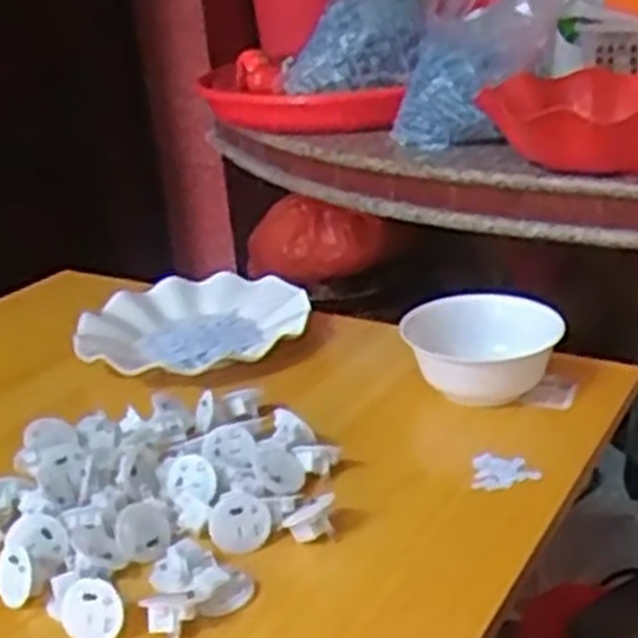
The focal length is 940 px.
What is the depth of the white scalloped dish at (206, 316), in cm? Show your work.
Opposite edges: (72, 337), (310, 313)
True span ≈ 19.8 cm
Span in pixels = √((310 - 72)² + (337 - 313)²) = 239 px
Distance from the camera = focal length · true span / span in pixels = 940 · 19.8 / 239 = 77.9 cm
